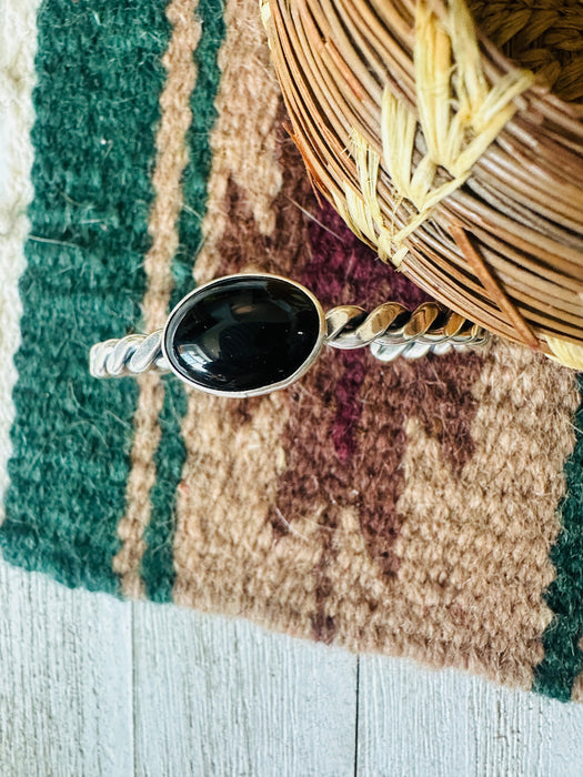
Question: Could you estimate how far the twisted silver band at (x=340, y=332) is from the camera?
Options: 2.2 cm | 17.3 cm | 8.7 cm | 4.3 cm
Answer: 17.3 cm

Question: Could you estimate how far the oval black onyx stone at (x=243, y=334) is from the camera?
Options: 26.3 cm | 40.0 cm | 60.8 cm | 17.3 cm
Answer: 17.3 cm

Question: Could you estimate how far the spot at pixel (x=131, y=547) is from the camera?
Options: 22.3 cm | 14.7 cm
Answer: 22.3 cm

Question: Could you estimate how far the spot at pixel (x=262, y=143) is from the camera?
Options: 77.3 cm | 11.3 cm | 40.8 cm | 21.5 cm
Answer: 21.5 cm

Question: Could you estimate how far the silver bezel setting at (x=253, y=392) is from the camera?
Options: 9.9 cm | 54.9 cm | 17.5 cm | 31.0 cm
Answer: 17.5 cm

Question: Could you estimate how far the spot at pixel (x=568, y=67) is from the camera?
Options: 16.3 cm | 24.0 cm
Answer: 16.3 cm

